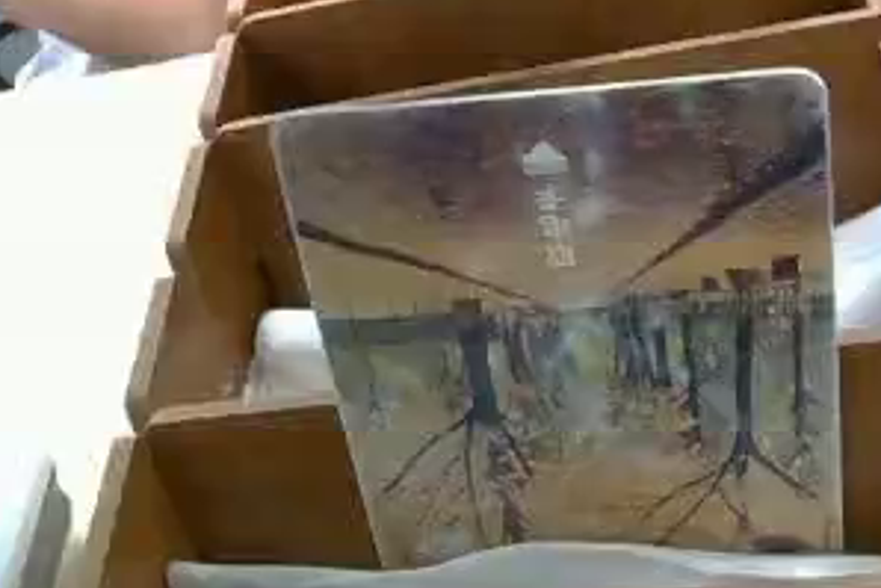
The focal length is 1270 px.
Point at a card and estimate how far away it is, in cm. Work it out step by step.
Pixel: (560, 302)
Edges: (319, 329), (833, 307)
Span in the image = sqrt((833 - 319)^2 + (329 - 307)^2) = 514 px
True span ≈ 5.0 cm
Distance from the camera = focal length * true span / span in the image = 1270 * 5.0 / 514 = 12.4 cm
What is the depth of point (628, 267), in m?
0.118
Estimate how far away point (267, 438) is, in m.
0.141
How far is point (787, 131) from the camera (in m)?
0.110
